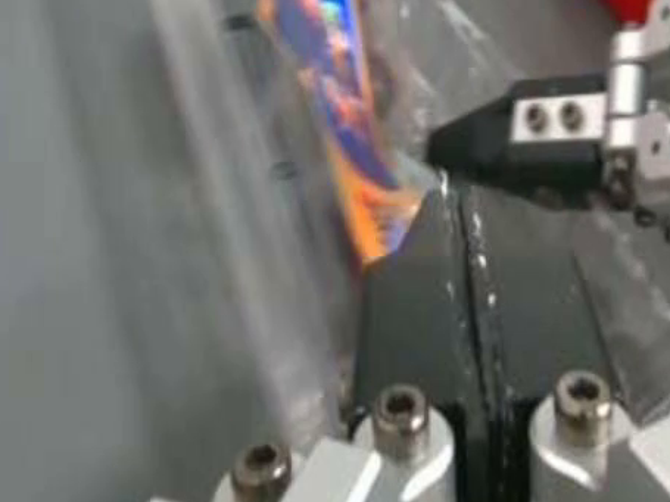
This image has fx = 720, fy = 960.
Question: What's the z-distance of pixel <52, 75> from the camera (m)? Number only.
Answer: 0.175

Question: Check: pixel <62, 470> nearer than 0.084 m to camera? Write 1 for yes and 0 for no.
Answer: 0

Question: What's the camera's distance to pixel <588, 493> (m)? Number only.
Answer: 0.092

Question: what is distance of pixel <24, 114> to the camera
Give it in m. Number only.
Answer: 0.166

